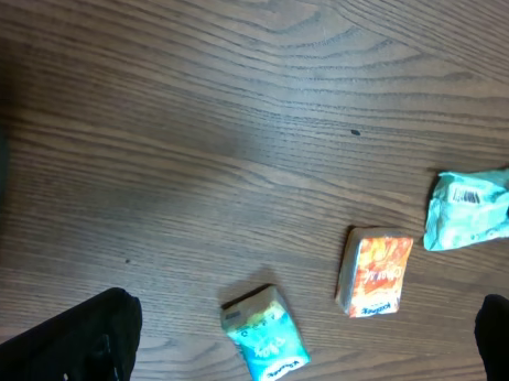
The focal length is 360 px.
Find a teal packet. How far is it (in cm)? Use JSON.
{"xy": [473, 197], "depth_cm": 30.9}
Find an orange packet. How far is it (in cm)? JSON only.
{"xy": [377, 249], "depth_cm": 29.7}
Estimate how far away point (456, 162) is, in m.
0.327
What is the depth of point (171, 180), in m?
0.264
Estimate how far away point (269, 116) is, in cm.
27.1
